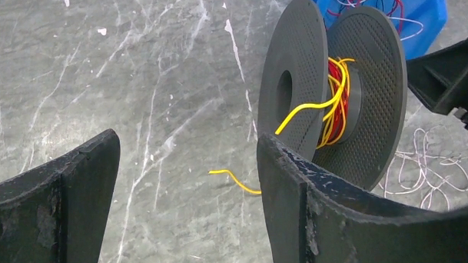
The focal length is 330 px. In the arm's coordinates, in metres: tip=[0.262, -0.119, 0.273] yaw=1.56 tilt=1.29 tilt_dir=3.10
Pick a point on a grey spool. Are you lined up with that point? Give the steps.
Grey spool: pixel (361, 36)
Going straight down, the gripper lands at: (169, 199)
Gap right in the image ≈ 0.173 m
Gap up in the image ≈ 0.140 m
Image right, in the arm's axes = (cos(yaw), sin(yaw)) = (cos(1.56), sin(1.56)) = (0.011, 1.000)
Image up, in the arm's axes = (-sin(yaw), cos(yaw)) = (-1.000, 0.011)
Move = gap right * image right + gap up * image up = 0.173 * (0.011, 1.000) + 0.140 * (-1.000, 0.011) = (-0.138, 0.175) m
Target = tip + move = (0.262, -0.119) + (-0.138, 0.175) = (0.124, 0.056) m
Length of the move = sqrt((-0.138)^2 + 0.175^2) = 0.223 m
Lined up (within 0.02 m)? 0.223 >= 0.02, so no
